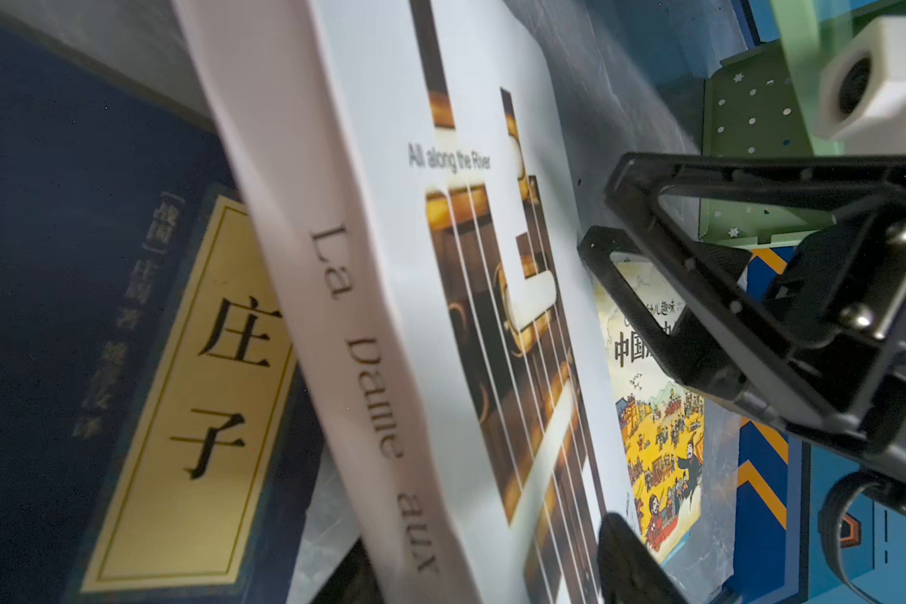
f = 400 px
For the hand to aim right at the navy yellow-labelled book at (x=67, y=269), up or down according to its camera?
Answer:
Go up.
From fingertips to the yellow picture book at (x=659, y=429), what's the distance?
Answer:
The yellow picture book at (x=659, y=429) is 10.7 inches away.
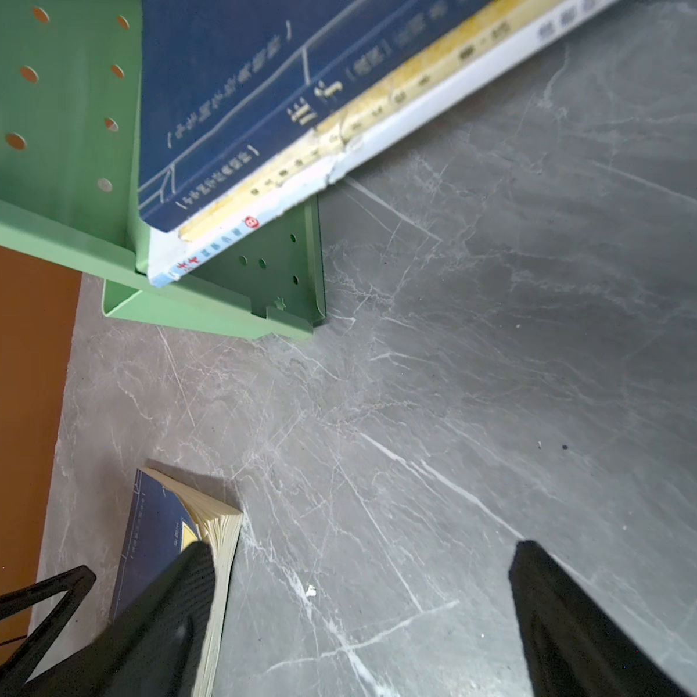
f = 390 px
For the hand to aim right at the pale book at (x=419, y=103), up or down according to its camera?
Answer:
Go up.
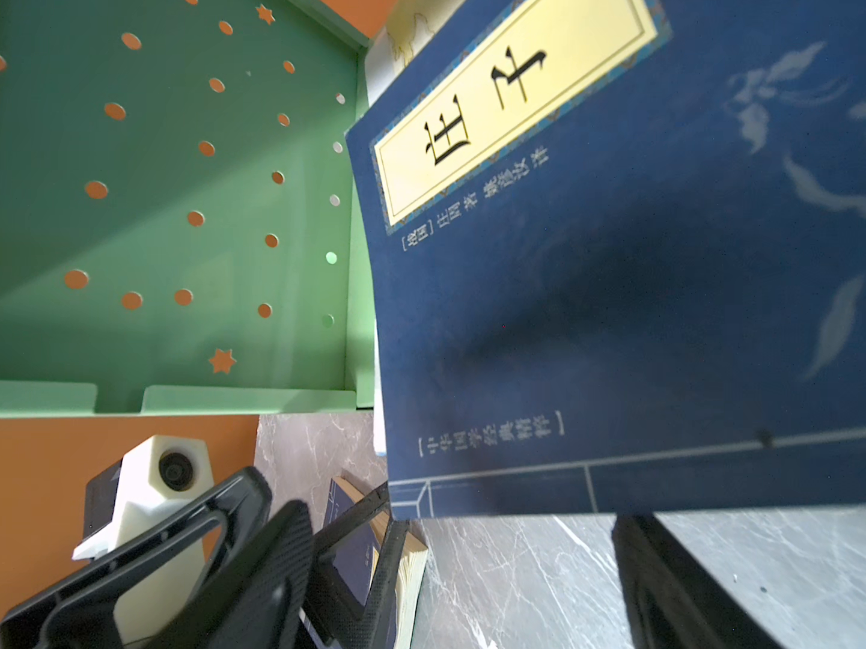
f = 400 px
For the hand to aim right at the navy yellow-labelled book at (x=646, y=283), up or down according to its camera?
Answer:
Go up.
